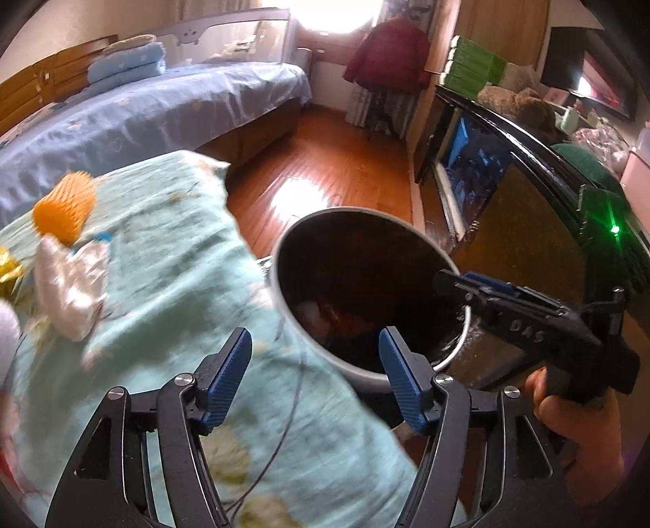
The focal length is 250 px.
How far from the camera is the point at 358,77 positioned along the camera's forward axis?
1.59 meters

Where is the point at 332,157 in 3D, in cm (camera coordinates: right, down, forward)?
(12.3, -67.6, 144.0)

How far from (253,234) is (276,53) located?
4.483ft

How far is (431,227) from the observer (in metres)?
0.80

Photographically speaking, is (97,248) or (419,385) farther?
(97,248)

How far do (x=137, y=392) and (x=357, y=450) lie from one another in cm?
13.2

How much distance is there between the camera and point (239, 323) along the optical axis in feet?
0.49

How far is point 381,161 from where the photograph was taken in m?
1.54

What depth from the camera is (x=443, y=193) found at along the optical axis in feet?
2.52

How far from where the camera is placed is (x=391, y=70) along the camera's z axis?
1.39 metres

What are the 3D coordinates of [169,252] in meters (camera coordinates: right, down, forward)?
(-0.115, -0.012, 0.178)

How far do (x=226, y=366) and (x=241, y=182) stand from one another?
3.738 feet

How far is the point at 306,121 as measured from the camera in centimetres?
184.9

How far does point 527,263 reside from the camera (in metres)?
0.28

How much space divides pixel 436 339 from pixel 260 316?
18.7cm

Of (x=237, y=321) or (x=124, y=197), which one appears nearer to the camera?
(x=237, y=321)

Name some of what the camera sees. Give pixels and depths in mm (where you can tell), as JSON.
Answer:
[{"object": "dark cabinet", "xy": [528, 228]}, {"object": "blue sheet", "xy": [163, 110], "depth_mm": 475}, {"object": "wooden floor", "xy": [325, 171], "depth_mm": 1295}, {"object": "teal floral cloth", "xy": [171, 260], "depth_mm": 172}, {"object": "orange foam net", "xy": [65, 207]}]

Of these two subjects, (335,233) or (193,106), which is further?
(193,106)
